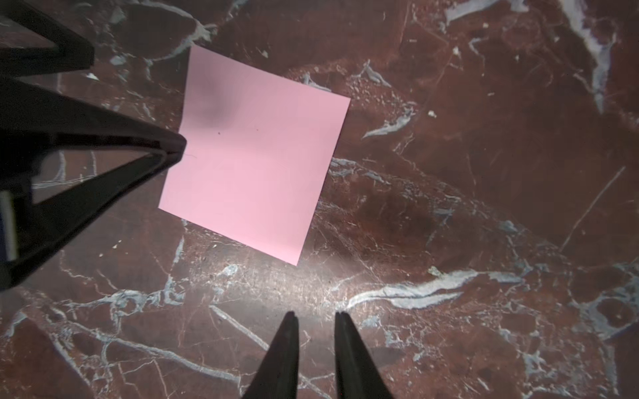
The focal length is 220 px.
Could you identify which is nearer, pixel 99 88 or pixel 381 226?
pixel 381 226

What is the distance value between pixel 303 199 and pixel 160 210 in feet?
0.387

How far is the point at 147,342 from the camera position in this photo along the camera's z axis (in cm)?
18.8

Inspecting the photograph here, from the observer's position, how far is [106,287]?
0.627ft

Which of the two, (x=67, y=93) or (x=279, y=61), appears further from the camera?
(x=67, y=93)

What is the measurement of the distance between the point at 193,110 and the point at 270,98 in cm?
6.2

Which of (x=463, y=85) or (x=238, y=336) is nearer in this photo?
(x=463, y=85)

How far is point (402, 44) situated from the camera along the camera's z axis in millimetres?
153

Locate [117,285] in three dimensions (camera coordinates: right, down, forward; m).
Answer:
(-0.167, 0.071, 0.190)

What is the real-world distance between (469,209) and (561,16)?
126 mm

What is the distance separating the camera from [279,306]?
6.81 inches

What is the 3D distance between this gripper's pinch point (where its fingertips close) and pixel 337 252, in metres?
0.073

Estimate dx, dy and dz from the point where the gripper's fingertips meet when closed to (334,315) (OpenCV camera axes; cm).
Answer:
(1.5, 3.3, 7.3)

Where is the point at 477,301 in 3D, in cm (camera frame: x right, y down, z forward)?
(11.3, 6.8, 15.5)

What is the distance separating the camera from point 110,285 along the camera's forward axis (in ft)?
0.625

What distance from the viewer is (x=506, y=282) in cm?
15.2

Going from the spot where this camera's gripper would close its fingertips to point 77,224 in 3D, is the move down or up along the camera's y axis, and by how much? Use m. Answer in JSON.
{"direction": "up", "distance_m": 0.040}

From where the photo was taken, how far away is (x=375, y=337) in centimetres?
16.5

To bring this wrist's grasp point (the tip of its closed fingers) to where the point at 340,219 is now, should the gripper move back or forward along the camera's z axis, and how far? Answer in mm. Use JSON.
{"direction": "forward", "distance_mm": 69}

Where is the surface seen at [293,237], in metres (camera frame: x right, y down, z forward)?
(-0.015, 0.029, 0.169)

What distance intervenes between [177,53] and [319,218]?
162 millimetres

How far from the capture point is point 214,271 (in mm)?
178

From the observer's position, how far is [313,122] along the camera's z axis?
16.3 centimetres

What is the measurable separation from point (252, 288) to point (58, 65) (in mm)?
177
